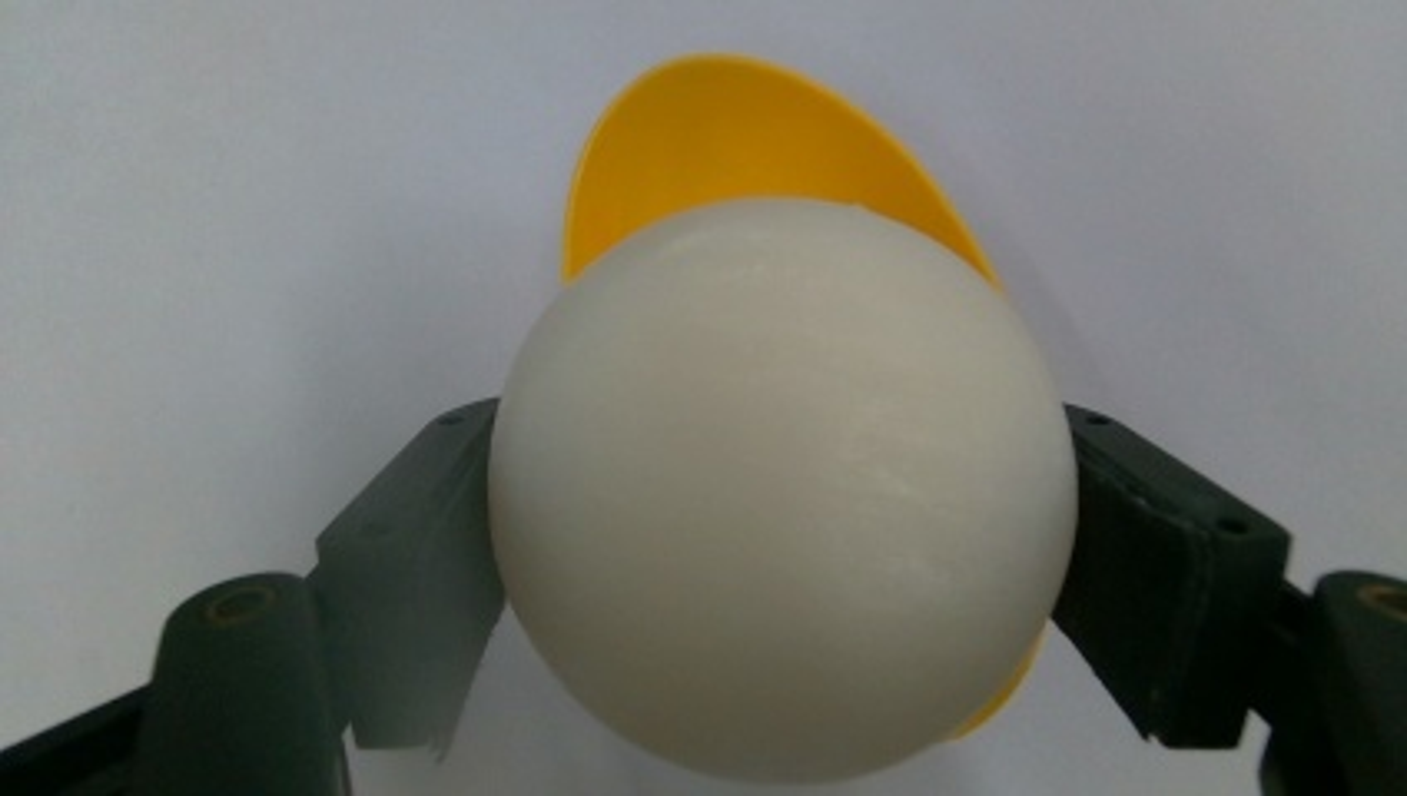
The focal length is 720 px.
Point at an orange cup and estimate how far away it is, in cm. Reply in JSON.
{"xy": [748, 150], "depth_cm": 14.3}
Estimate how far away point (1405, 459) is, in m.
0.176
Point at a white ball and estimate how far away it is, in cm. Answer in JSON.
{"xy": [781, 499], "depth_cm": 6.8}
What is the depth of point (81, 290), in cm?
19.0
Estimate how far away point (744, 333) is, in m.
0.070
